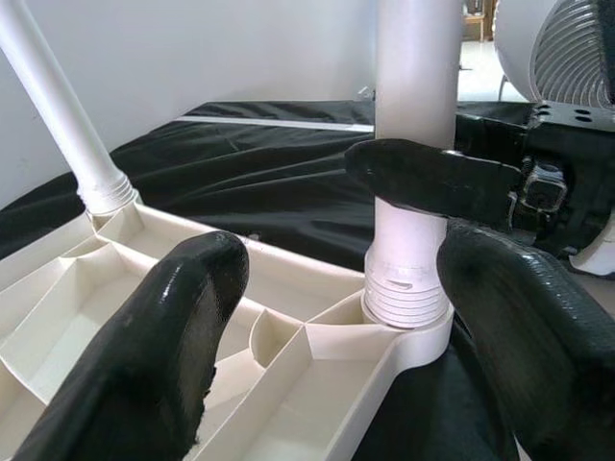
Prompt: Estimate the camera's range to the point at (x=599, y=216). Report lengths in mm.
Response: I'd estimate 150 mm.

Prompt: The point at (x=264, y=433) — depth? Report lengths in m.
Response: Looks like 0.198 m.

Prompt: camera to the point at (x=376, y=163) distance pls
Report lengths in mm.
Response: 170 mm, roughly.

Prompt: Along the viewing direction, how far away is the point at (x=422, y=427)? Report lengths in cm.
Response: It's 19.9 cm away.

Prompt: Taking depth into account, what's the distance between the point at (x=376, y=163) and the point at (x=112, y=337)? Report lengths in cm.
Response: approx 13.2 cm

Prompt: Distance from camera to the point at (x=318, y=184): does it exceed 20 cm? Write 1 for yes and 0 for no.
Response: 1

